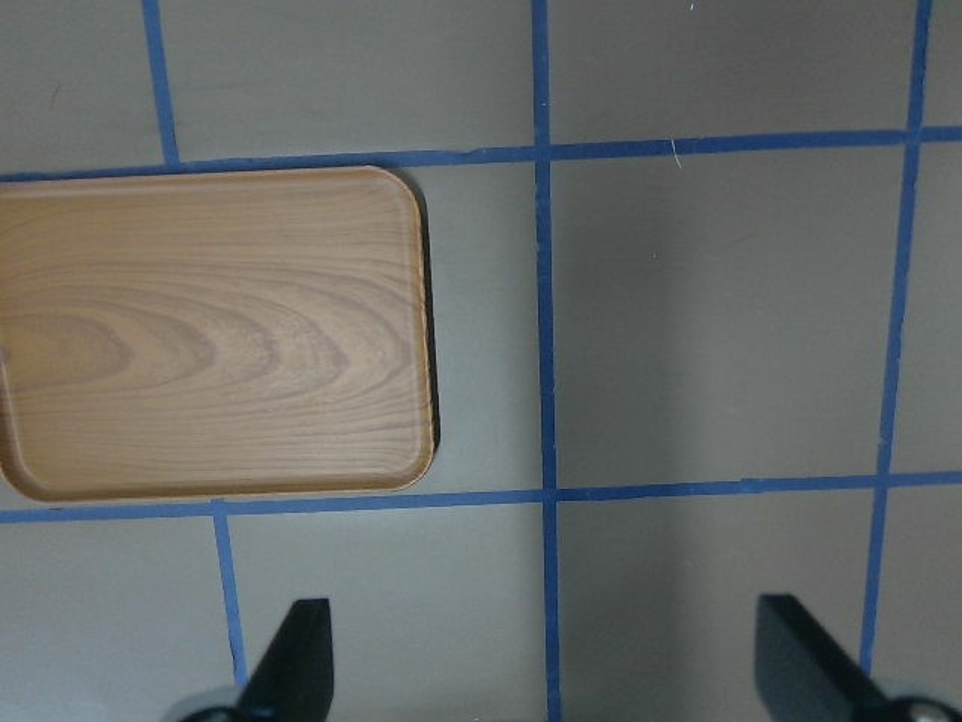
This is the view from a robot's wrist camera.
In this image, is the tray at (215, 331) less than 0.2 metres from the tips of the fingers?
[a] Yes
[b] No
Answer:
[b]
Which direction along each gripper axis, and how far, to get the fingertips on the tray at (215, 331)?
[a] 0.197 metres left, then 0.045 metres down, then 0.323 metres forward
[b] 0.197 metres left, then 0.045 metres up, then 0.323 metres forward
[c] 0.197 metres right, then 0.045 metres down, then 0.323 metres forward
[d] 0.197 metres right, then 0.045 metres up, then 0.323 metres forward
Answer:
[b]
